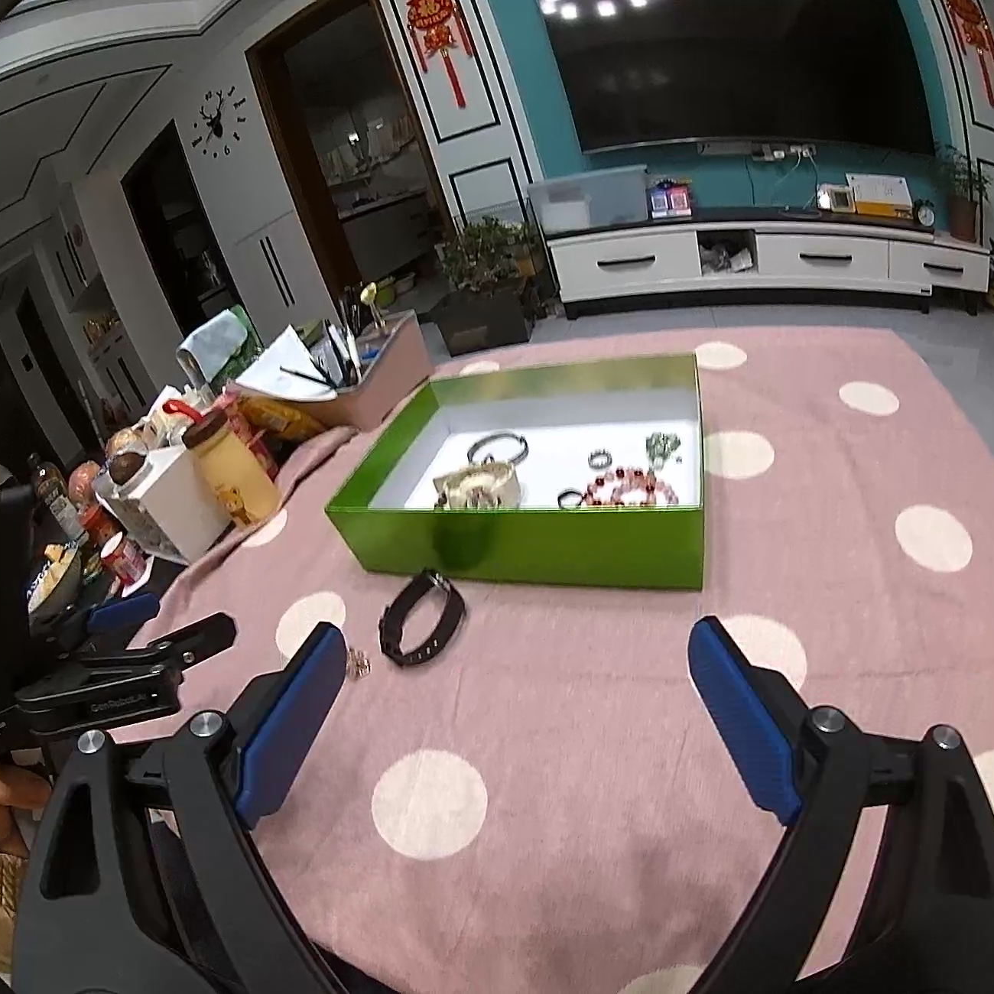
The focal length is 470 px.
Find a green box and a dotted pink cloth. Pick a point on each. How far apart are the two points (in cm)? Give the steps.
Green box: at (592, 547), depth ≈ 28.8 cm
Dotted pink cloth: at (524, 813), depth ≈ 20.9 cm
Offset in the image plane ≈ 14.3 cm
Depth offset = 28.8 - 20.9 = 7.9 cm
Straight-line distance = √(offset in the image plane² + depth offset²) = √(14.3² + 7.9²) = 16.3 cm
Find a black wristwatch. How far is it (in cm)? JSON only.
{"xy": [427, 581], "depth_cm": 34.0}
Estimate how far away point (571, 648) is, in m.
0.29
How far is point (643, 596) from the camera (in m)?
0.30
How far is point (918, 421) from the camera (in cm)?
34.0
